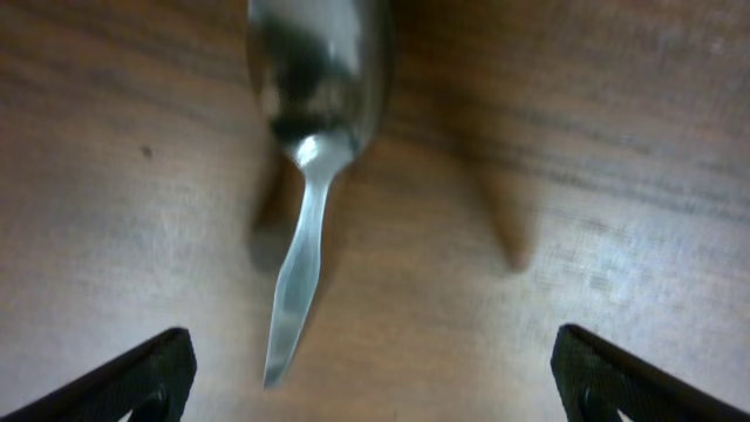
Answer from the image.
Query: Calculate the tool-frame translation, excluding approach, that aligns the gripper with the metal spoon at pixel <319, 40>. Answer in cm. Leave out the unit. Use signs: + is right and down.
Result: -1.0, -7.0
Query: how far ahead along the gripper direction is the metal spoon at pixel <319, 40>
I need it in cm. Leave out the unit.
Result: 1.0
